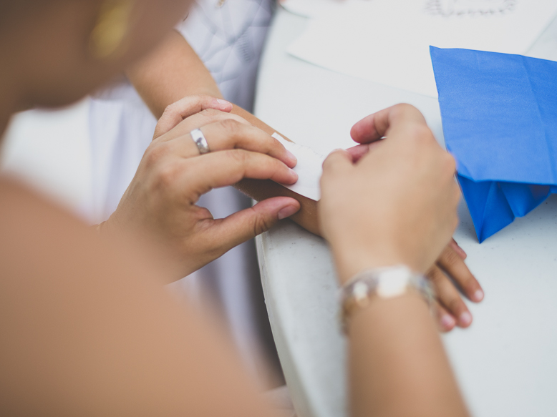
Need to know how long the wristwatch is before moving on. Reply in plain English.
It's about 0.054 m long.
